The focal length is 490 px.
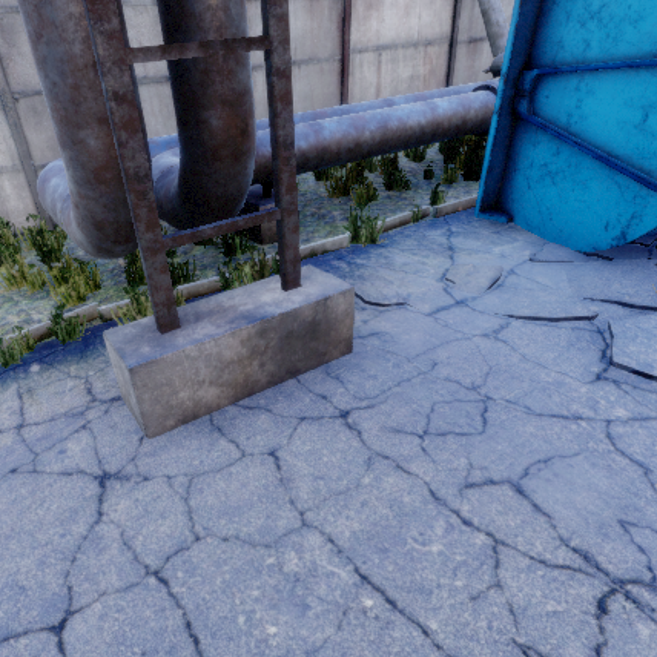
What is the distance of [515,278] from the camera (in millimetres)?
5222

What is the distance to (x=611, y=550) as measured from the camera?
250 cm

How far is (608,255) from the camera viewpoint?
5562 millimetres

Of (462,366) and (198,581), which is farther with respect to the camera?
(462,366)

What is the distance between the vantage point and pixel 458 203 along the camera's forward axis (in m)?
7.10

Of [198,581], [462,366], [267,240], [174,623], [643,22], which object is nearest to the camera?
[174,623]

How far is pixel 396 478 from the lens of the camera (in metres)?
2.88

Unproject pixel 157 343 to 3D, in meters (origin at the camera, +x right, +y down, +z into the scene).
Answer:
(-1.12, 0.10, 3.07)

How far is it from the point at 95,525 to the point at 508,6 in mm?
13038

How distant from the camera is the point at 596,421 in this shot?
3327 millimetres

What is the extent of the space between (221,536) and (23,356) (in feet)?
9.16

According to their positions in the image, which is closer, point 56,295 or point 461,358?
point 461,358

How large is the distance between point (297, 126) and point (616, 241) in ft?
12.1

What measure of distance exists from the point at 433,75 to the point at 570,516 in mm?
10411

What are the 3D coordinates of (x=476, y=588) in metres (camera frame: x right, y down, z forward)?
(0.66, 1.20, 2.30)

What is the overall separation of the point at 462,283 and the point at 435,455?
247 centimetres

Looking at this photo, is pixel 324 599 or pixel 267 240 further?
pixel 267 240

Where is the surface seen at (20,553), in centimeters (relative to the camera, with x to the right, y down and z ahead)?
(-164, 120, 236)

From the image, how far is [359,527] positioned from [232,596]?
0.74 meters

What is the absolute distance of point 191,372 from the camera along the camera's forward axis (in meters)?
3.12

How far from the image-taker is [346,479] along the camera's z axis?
286cm

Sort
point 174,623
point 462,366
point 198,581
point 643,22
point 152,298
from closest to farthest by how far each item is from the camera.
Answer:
point 174,623, point 198,581, point 152,298, point 462,366, point 643,22

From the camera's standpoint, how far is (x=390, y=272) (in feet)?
17.9
